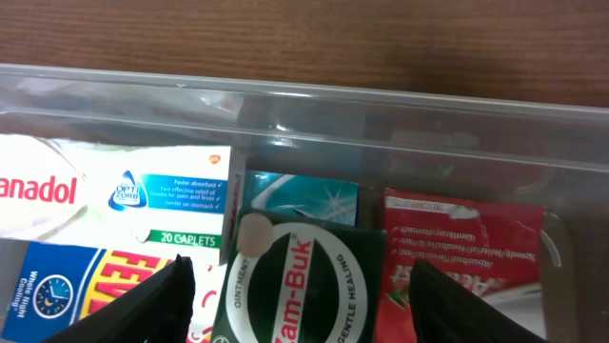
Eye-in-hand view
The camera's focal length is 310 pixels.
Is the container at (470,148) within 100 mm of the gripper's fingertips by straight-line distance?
yes
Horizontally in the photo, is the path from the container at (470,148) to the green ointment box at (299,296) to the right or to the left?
left
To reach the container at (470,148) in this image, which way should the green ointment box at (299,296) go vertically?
up
